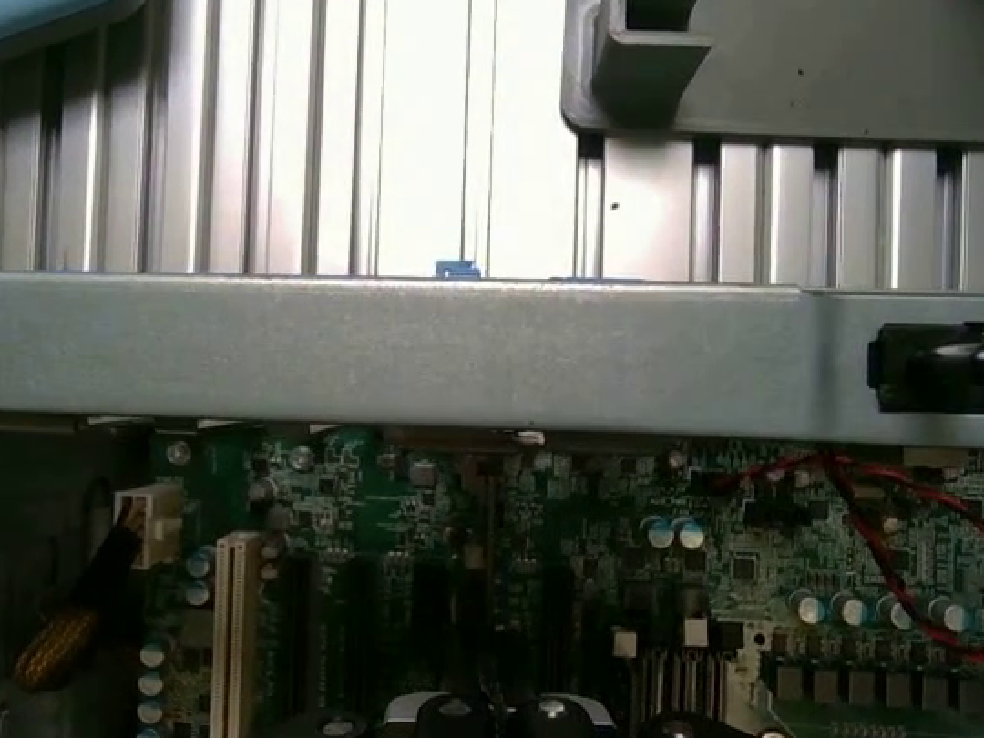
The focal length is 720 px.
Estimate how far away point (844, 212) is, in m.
0.24
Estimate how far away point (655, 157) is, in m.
0.25
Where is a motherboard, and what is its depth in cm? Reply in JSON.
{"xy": [341, 567], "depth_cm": 23.2}
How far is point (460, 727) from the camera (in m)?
0.10
